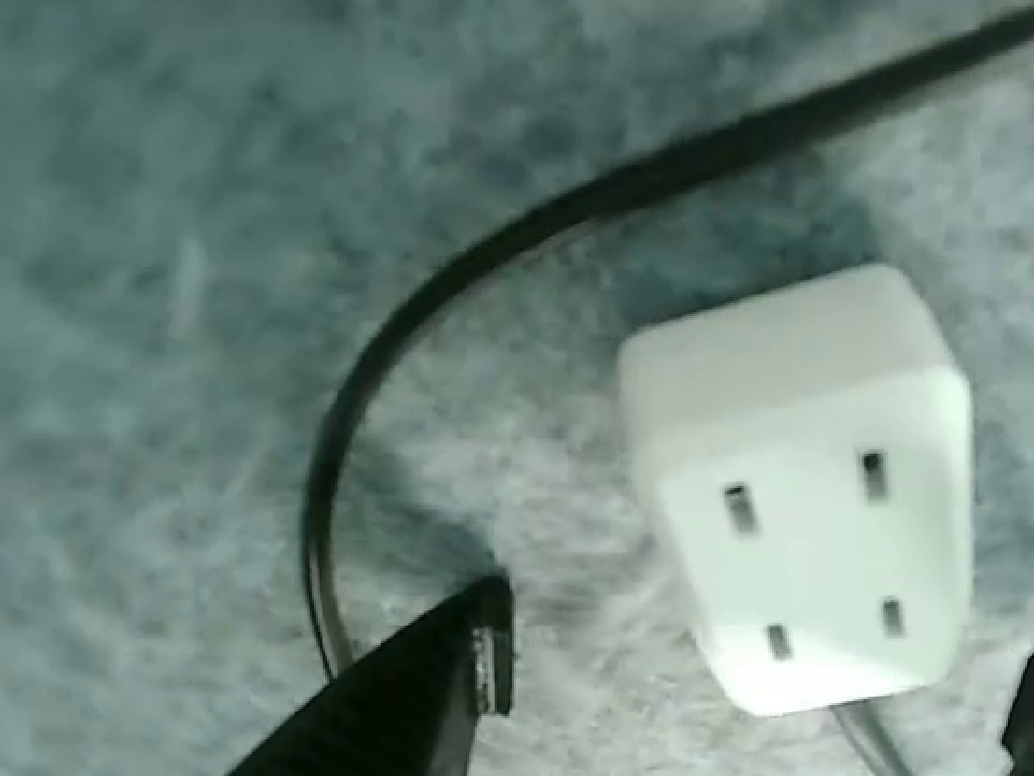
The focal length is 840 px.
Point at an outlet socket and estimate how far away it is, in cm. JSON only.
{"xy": [795, 487], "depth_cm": 8.4}
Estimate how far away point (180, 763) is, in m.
0.145
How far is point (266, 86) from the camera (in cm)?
7.7
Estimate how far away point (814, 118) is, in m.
0.076
